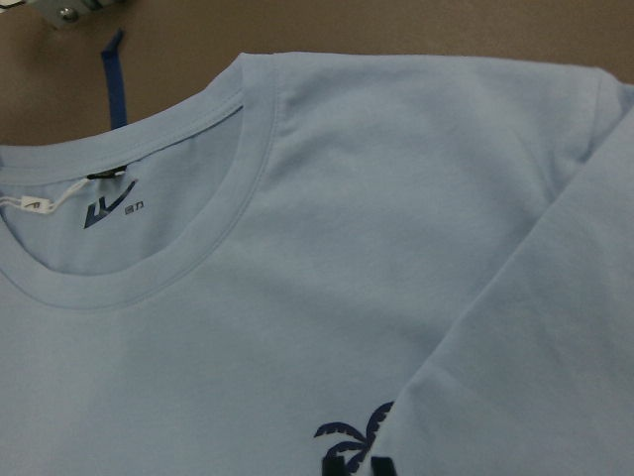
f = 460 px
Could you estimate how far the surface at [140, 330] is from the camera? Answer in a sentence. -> The surface at [140, 330] is at a depth of 21.8 cm.
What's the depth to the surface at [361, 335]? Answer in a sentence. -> The distance from the camera to the surface at [361, 335] is 19.3 cm.
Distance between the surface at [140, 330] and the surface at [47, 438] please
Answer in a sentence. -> Going straight from the surface at [140, 330] to the surface at [47, 438] covers 6.7 cm.
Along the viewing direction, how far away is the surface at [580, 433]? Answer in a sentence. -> The distance from the camera to the surface at [580, 433] is 16.5 cm.
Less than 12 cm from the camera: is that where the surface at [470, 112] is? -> No
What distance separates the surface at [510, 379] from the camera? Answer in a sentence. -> The distance from the camera to the surface at [510, 379] comes out to 17.4 cm.
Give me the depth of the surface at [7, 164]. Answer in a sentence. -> The depth of the surface at [7, 164] is 26.5 cm.
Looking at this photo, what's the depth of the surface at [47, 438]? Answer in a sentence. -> The distance from the camera to the surface at [47, 438] comes out to 21.5 cm.
